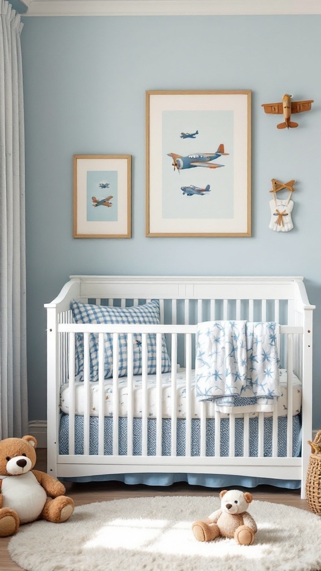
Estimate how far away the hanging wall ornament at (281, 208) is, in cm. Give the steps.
Opposite edges: (282, 182), (280, 232)
Real span ~ 25.8 cm
Span in the image = sqrt((282 - 280)**2 + (232 - 182)**2) = 50 px
Focal length ~ 540 px
Depth = focal length * real span / span in the image = 540 * 25.8 / 50 = 278.6 cm
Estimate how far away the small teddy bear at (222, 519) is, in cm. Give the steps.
Opposite edges: (191, 527), (257, 527)
Real span ~ 21.6 cm
Span in the image = 257 - 191 = 66 px
Depth = focal length * real span / span in the image = 540 * 21.6 / 66 = 176.7 cm
